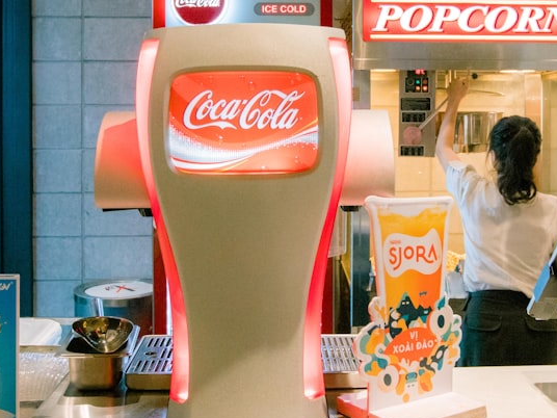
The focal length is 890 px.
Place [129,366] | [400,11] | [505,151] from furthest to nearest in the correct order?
[400,11], [505,151], [129,366]

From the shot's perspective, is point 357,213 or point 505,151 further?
point 357,213

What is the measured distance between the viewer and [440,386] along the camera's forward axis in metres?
1.31

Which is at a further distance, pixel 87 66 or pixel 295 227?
pixel 87 66

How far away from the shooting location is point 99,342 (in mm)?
1477

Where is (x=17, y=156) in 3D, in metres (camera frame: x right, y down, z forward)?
(-1.34, -0.27, 4.75)

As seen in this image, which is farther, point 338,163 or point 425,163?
point 425,163

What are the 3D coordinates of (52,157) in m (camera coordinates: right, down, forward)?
(-1.17, -0.27, 4.79)

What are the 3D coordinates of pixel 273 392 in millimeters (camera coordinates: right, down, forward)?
(-6, 252, 1225)

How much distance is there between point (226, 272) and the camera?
1211 mm

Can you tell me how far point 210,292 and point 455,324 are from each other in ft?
1.20

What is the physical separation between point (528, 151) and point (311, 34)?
6.27ft

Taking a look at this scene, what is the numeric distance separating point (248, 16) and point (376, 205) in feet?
7.47

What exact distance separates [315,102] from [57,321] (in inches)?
57.1

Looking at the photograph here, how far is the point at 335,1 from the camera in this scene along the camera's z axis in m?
4.69

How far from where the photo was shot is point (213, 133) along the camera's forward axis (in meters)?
1.21

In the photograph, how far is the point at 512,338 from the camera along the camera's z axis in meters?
3.04

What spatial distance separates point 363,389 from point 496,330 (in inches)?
69.0

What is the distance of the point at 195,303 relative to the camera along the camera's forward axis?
1.22 m

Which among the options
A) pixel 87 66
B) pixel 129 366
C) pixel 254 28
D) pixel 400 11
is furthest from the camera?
pixel 87 66

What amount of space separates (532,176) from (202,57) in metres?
2.07

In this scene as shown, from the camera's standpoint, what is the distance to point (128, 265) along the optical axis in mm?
4793

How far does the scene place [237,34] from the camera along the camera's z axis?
1.20 m
